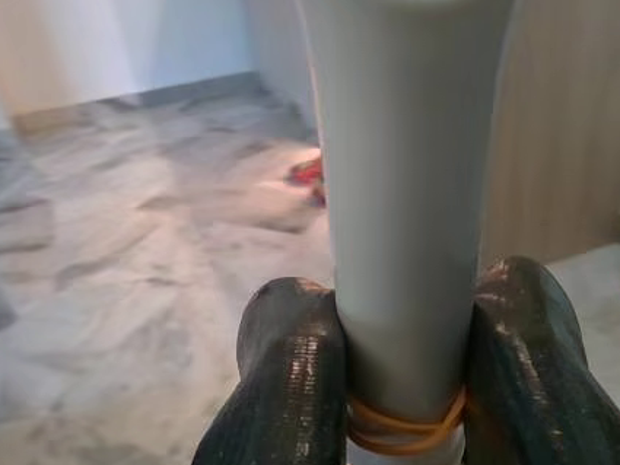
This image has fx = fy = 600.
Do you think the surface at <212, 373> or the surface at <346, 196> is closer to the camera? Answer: surface at <346, 196>
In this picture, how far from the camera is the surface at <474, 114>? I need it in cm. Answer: 6.5
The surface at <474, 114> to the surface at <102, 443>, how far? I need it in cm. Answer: 118.8
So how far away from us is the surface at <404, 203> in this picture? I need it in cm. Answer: 6.8
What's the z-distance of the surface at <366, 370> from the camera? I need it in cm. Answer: 8.2
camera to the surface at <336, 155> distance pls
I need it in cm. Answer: 7.0
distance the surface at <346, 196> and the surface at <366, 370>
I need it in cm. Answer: 2.6
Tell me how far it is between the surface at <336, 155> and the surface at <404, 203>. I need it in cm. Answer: 1.0
